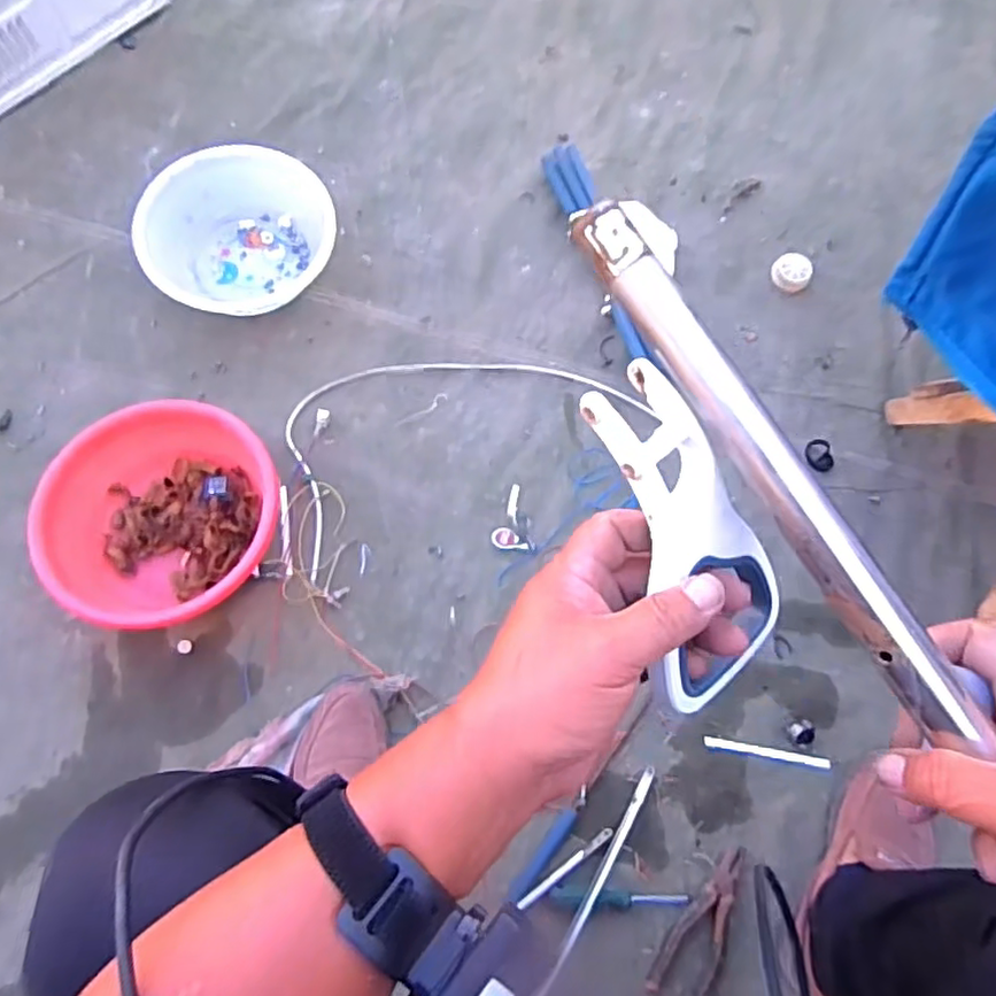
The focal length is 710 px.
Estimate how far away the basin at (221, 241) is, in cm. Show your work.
Edge pixels: (130, 231), (337, 231)
Actual size across the view ≈ 27.9 cm
Apparent size = 337 − 130 = 207 px
Depth = focal length × actual size ÷ apparent size = 710 × 27.9 ÷ 207 = 95.7 cm
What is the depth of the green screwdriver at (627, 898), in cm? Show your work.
Edge pixels: (548, 898), (691, 898)
Actual size across the view ≈ 14.9 cm
Apparent size = 691 − 548 = 143 px
Depth = focal length × actual size ÷ apparent size = 710 × 14.9 ÷ 143 = 74.0 cm
